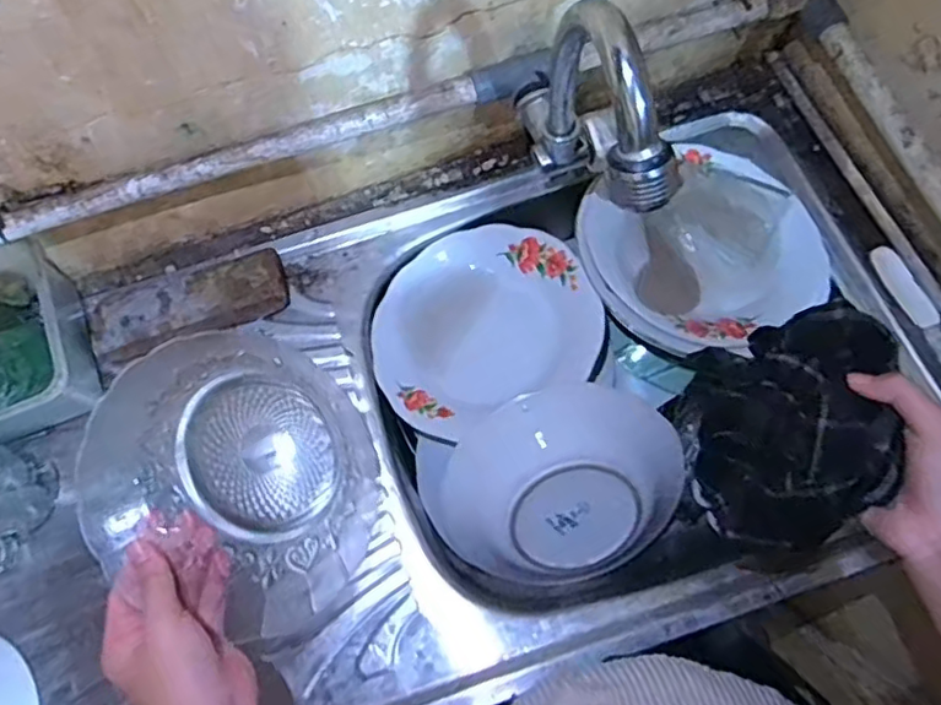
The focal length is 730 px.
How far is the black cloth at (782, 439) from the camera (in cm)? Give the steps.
Endpoints: (808, 309), (808, 549)
Physical size: about 15.9 cm
Apparent size = 549 - 309 = 240 px
Distance = focal length * physical size / apparent size = 730 * 15.9 / 240 = 48.4 cm
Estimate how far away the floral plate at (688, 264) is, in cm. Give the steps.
Endpoints: (605, 306), (799, 199)
Physical size: about 20.0 cm
Apparent size = sqrt((799 - 605)^2 + (306 - 199)^2) = 222 px
Distance = focal length * physical size / apparent size = 730 * 20.0 / 222 = 65.8 cm
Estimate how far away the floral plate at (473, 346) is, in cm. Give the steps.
Endpoints: (374, 377), (588, 279)
Physical size: about 21.6 cm
Apparent size = sqrt((588 - 374)^2 + (377 - 279)^2) = 235 px
Distance = focal length * physical size / apparent size = 730 * 21.6 / 235 = 67.1 cm
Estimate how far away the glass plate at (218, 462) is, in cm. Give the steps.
Endpoints: (261, 334), (261, 635)
Physical size: about 21.7 cm
Apparent size = 635 - 334 = 301 px
Distance = focal length * physical size / apparent size = 730 * 21.7 / 301 = 52.6 cm
